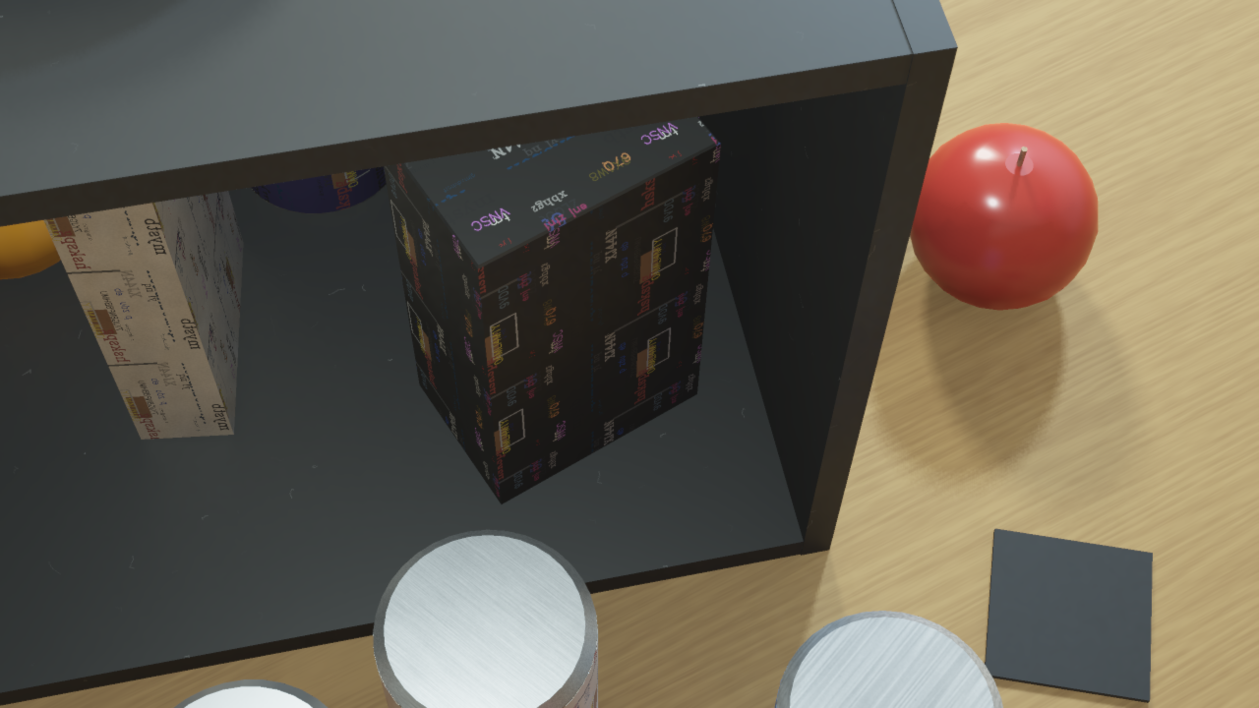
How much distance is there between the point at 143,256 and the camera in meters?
0.632

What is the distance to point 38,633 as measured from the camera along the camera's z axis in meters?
0.698

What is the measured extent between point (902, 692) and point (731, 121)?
0.809ft

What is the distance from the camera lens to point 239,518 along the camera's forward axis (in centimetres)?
72.5

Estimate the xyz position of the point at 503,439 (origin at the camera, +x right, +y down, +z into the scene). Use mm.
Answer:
(-48, 32, 686)

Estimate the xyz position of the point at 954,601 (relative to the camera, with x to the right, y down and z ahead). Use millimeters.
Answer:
(129, 98, 724)

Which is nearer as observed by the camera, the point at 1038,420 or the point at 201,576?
the point at 201,576

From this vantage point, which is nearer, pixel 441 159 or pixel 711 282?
pixel 441 159

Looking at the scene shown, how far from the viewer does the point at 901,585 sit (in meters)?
0.727

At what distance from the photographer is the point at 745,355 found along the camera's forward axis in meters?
0.768

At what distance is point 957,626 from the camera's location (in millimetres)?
718

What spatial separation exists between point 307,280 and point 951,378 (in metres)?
0.279

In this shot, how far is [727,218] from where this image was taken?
765 millimetres

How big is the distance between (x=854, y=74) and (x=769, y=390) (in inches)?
10.95

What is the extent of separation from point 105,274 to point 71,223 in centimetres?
3.2

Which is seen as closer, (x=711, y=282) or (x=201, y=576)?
(x=201, y=576)

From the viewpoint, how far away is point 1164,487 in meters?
0.752
